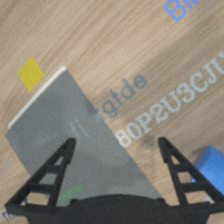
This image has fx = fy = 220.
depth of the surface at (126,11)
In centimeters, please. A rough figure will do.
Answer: Maybe 17 cm.
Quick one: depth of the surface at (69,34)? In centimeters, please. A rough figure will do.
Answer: It's 19 cm away.
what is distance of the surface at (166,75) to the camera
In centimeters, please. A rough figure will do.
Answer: Roughly 16 cm.
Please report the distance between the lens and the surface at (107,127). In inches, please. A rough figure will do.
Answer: The depth is 7 in.
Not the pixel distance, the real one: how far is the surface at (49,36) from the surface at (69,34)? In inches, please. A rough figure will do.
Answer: My estimate is 1 in.
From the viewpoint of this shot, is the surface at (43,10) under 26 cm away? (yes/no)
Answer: yes
